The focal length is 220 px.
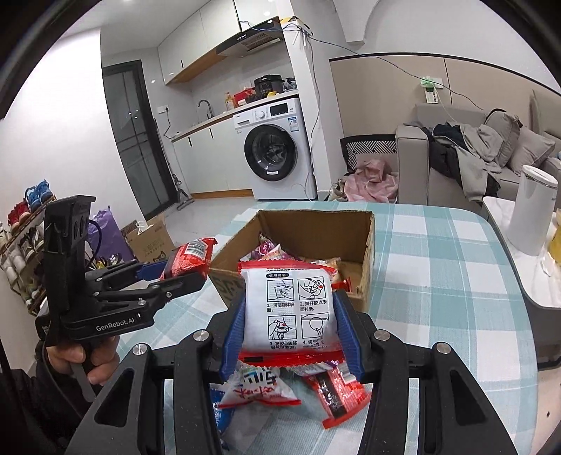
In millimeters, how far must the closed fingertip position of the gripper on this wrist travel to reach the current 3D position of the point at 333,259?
268

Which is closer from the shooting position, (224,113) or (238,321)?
(238,321)

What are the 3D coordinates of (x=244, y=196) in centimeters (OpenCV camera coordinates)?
(-56.8, -57.9, 259.9)

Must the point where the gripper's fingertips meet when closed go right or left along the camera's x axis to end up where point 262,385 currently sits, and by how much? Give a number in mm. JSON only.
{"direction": "left", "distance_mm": 31}

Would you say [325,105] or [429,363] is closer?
[429,363]

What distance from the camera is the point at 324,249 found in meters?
0.39

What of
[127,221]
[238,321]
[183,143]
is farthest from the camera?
[183,143]

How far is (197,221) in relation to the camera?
7.640ft

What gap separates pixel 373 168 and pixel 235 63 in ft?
8.13

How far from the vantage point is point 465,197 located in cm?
100.2

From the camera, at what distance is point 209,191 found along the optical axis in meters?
2.87

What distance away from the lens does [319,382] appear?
20.1 cm

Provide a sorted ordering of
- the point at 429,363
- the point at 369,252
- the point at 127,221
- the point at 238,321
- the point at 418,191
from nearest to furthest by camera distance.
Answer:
the point at 429,363, the point at 238,321, the point at 369,252, the point at 418,191, the point at 127,221

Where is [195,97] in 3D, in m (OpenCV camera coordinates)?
(-1.612, -2.472, 2.784)

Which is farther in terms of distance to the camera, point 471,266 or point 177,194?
point 177,194

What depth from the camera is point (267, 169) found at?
6.772 ft

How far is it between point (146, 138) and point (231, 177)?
1.50 metres

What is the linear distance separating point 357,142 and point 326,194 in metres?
0.78

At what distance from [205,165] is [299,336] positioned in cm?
296.9

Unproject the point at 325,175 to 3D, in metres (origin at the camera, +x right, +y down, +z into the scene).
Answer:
(0.340, -0.658, 2.010)

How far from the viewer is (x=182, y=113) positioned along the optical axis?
107.74 inches

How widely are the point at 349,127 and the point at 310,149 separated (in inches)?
35.83

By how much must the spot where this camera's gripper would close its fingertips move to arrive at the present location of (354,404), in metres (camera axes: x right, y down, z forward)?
(0.063, 0.128, 0.037)

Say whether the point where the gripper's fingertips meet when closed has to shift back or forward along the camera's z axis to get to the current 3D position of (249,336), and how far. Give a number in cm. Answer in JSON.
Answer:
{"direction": "back", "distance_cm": 2.9}

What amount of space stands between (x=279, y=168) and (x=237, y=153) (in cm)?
62.7

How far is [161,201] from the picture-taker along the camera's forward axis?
274.1cm

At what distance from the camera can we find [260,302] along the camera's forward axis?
0.361 ft
